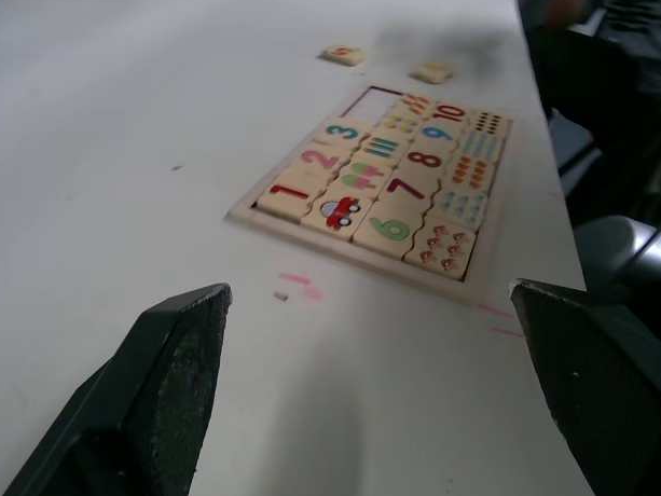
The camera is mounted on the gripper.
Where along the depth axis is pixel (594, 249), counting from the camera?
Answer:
41.2cm.
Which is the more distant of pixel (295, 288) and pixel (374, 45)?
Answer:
Pixel (374, 45).
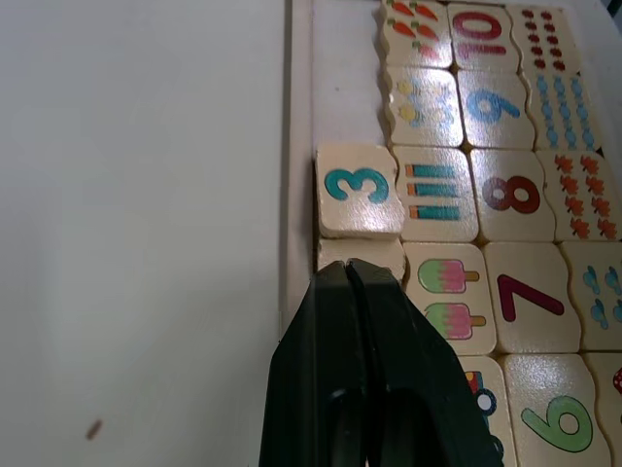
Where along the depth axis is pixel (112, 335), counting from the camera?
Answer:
11.1cm.
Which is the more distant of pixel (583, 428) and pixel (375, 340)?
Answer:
Pixel (583, 428).
